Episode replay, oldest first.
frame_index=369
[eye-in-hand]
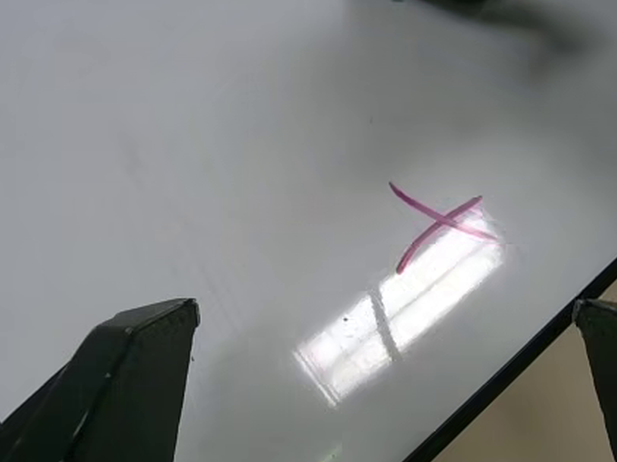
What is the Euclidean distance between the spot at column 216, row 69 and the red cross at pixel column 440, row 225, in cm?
8.0
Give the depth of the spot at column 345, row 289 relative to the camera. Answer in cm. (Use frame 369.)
14.9
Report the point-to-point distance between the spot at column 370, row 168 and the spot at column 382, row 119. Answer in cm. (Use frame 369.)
1.9
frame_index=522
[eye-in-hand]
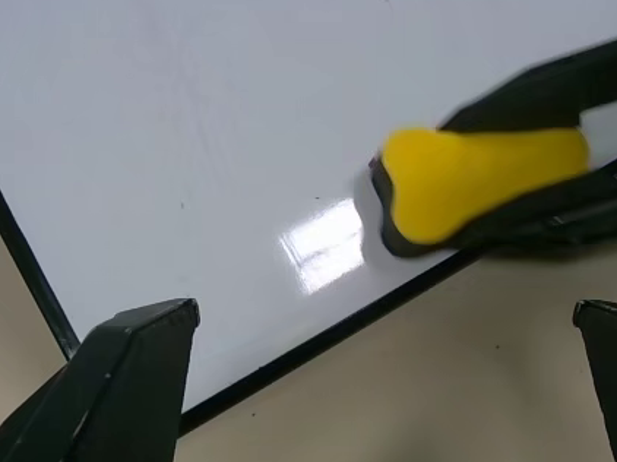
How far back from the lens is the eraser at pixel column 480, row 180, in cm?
17.1
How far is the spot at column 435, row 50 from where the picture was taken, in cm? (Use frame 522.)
20.3
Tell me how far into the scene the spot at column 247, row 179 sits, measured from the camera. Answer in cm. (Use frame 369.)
15.9
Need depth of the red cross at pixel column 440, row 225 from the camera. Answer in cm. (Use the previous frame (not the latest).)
16.4
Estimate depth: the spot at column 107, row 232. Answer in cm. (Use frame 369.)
14.5
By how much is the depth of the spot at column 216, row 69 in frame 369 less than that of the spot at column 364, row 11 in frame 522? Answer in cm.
2.8
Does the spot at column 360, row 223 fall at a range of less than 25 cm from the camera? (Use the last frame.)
Yes.
